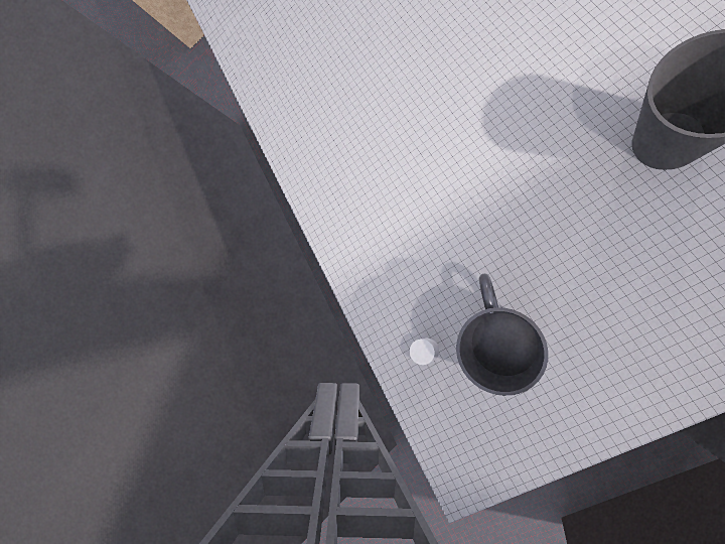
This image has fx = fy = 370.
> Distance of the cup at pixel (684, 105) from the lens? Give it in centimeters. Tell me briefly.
35.6 cm, roughly.
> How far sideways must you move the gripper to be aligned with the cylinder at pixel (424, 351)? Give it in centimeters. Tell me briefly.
7.2 cm right, more or less.
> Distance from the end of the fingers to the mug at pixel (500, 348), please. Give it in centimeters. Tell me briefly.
My estimate: 31.7 cm.
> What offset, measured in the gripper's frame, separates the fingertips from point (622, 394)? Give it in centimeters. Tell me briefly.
25.8 cm right, 16.7 cm down and 17.9 cm forward in the hand's frame.
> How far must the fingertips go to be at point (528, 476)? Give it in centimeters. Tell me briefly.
Roughly 35.1 cm.
